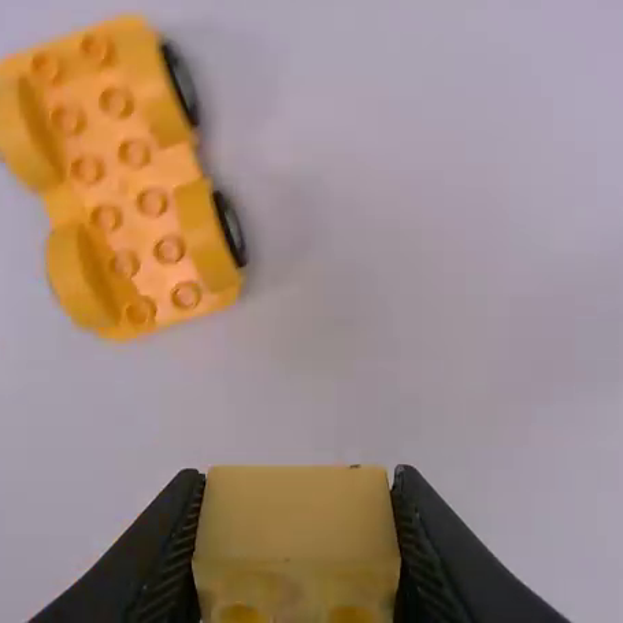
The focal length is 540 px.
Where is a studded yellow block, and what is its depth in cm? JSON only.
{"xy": [295, 541], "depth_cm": 8.2}
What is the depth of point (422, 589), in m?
0.07
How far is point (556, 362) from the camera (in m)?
0.20
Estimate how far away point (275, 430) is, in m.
0.21
